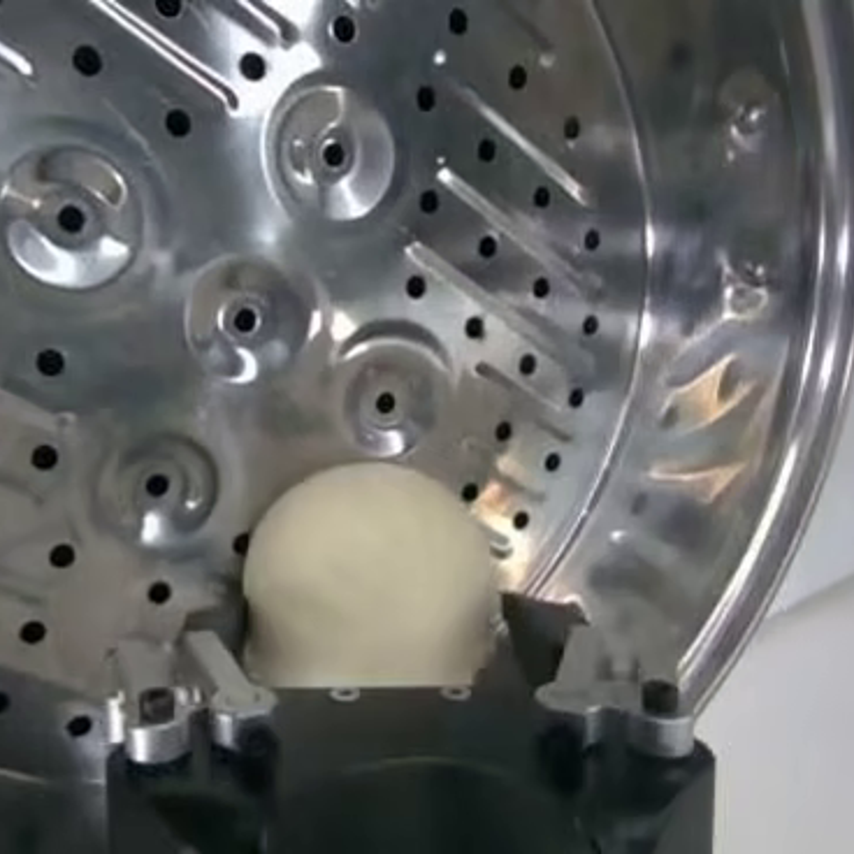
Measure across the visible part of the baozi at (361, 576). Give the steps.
Physical span ≈ 7.7 cm
Edge pixels: (244, 574), (497, 579)
Apparent span = √((497 - 244)² + (579 - 574)²) = 253 px
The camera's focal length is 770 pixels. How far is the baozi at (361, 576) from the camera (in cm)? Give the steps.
Depth = focal length · physical span / apparent span = 770 · 7.7 / 253 = 23.4 cm
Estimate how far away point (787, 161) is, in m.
0.199
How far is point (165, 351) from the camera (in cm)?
20.5
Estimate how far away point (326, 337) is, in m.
0.221
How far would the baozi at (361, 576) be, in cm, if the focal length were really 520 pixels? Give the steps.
Depth = focal length · physical span / apparent span = 520 · 7.7 / 253 = 15.8 cm
